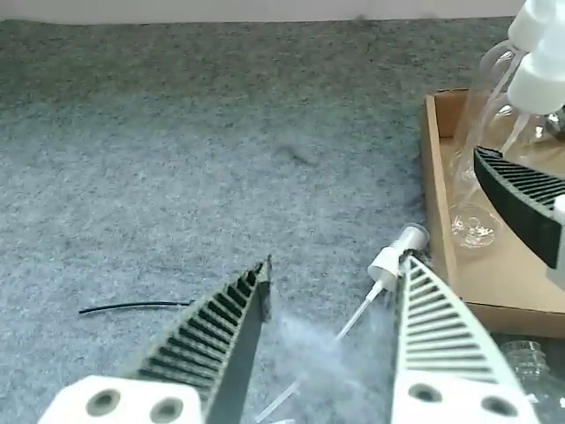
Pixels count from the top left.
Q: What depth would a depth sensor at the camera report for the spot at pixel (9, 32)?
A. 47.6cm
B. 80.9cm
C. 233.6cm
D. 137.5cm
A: A
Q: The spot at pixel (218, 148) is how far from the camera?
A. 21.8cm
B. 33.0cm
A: B
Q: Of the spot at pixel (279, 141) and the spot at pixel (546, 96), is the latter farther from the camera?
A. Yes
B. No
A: B
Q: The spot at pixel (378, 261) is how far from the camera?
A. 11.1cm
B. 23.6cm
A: B
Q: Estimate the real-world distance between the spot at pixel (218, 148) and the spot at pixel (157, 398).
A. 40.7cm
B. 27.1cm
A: B
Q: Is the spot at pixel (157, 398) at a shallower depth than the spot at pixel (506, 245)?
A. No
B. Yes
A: B
